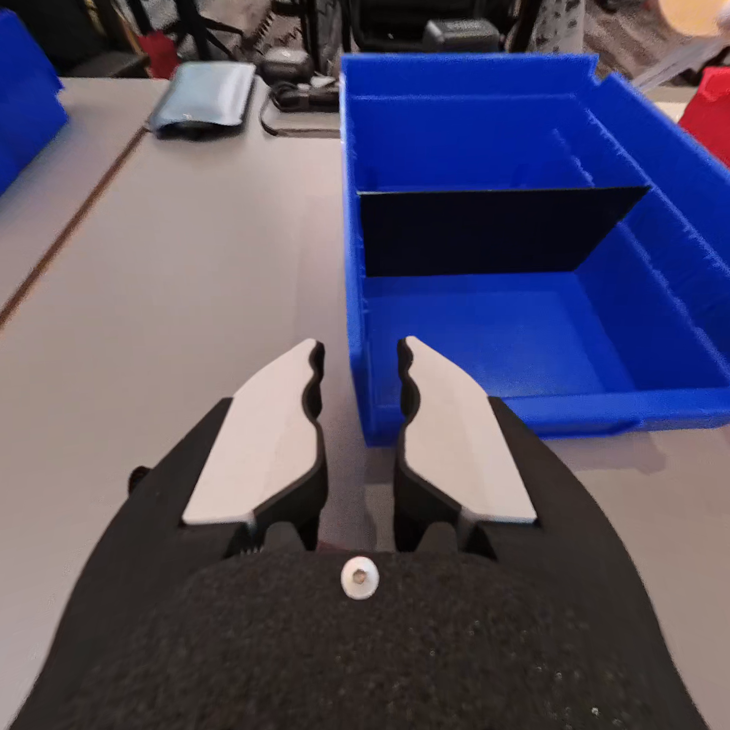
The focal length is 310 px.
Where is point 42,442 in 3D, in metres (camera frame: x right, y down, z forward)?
(-0.206, 0.050, 0.196)

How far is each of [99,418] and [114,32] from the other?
1.05m

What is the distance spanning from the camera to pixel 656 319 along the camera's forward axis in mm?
199

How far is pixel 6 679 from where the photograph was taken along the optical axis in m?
0.14

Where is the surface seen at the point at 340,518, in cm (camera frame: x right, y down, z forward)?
(-1.4, 8.8, 17.5)

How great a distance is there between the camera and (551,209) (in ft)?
0.69

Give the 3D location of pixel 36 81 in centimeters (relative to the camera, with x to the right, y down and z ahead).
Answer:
(-39.5, -34.1, 36.8)

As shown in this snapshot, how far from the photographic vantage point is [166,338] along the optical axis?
235 millimetres

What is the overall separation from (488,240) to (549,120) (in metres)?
0.15

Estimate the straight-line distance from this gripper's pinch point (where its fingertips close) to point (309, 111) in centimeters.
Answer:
43.0

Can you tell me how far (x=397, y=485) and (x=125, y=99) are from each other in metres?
0.66

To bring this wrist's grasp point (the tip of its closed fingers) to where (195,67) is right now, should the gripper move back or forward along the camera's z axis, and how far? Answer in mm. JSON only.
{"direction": "forward", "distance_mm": 294}

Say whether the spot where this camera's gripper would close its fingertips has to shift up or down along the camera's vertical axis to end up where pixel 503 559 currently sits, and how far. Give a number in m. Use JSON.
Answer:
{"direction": "down", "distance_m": 0.045}

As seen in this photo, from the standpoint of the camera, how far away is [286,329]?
0.787 feet

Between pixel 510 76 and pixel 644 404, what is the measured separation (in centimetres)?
28.1

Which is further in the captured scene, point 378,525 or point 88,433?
point 88,433

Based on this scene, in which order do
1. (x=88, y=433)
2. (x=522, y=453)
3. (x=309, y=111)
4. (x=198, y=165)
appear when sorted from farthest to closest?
(x=309, y=111), (x=198, y=165), (x=88, y=433), (x=522, y=453)

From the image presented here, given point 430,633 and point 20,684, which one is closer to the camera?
point 430,633

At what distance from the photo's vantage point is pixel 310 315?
247 mm

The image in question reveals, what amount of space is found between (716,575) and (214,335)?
0.34m

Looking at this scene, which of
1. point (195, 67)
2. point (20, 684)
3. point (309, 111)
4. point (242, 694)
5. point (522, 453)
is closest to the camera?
point (242, 694)

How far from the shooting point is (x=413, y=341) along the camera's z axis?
0.12 metres

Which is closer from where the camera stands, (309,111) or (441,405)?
(441,405)

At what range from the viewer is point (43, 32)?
0.61 meters

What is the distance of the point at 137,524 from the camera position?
6.0 cm

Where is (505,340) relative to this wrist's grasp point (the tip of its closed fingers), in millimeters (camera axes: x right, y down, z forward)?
(109, -9, 91)

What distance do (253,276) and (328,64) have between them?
257.7 centimetres
